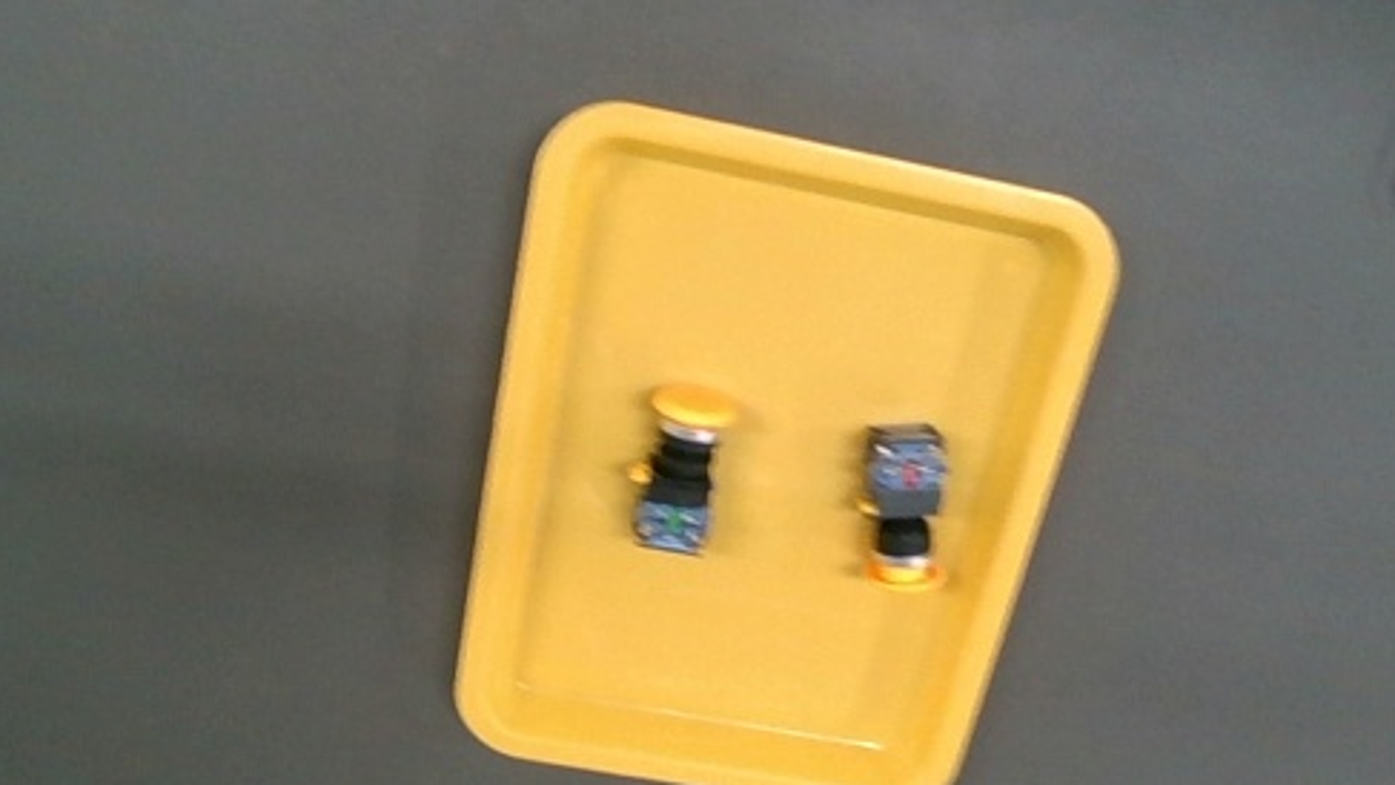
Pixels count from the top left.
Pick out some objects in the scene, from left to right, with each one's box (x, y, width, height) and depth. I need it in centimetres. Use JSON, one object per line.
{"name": "small toy figure", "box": [630, 384, 109, 172], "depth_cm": 52.7}
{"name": "small toy figure", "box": [859, 424, 89, 163], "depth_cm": 52.9}

